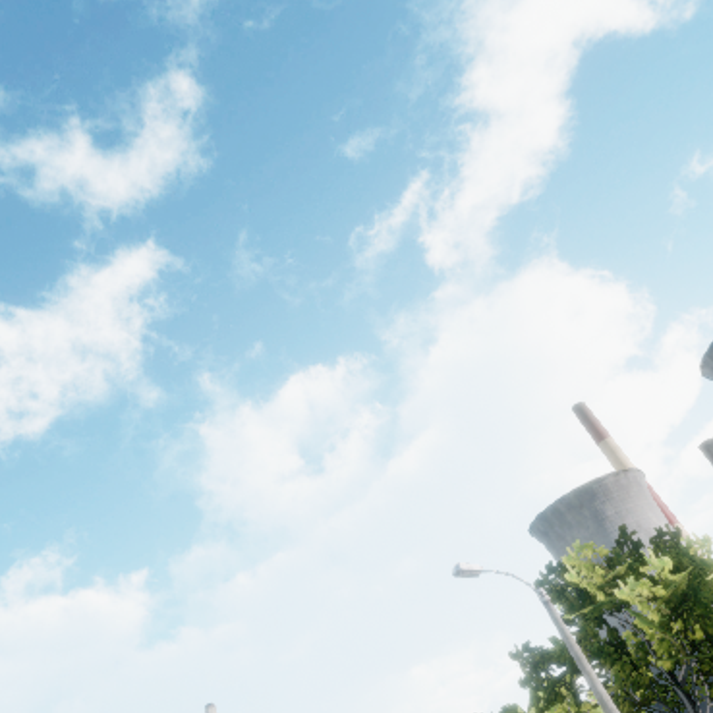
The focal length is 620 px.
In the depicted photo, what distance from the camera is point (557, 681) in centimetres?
1948

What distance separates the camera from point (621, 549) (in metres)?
22.3

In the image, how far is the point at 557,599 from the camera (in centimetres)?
2340

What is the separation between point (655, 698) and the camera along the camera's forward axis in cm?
2296

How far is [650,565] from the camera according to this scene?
2279 centimetres

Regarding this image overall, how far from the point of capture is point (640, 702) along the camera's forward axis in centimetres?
2004

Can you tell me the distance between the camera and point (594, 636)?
23.9 meters
